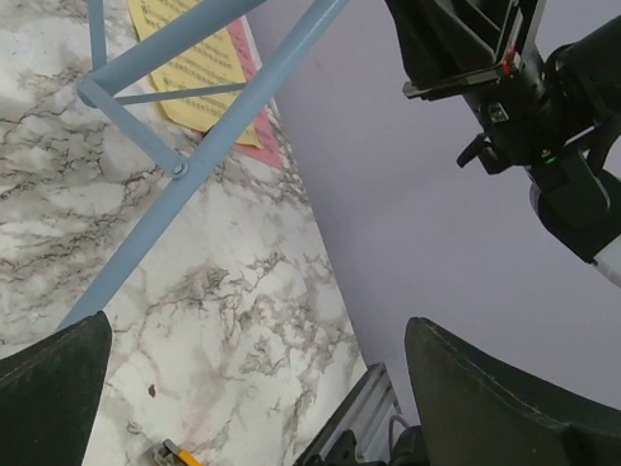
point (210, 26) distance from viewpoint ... 11.2 in.
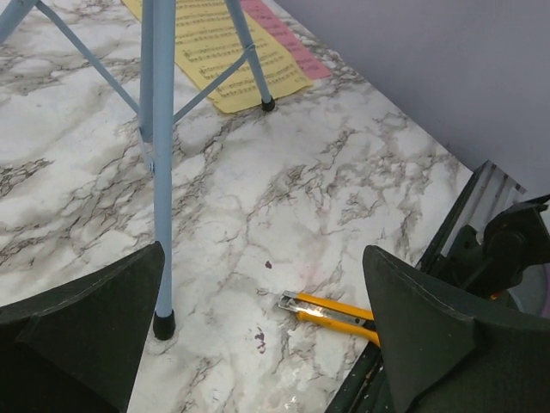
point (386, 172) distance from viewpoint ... 21.3 in.
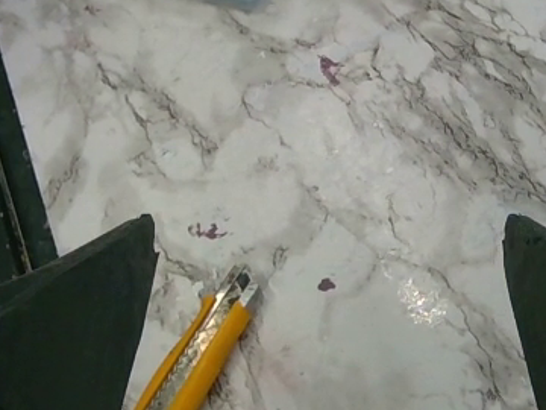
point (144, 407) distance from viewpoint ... 13.0 in.
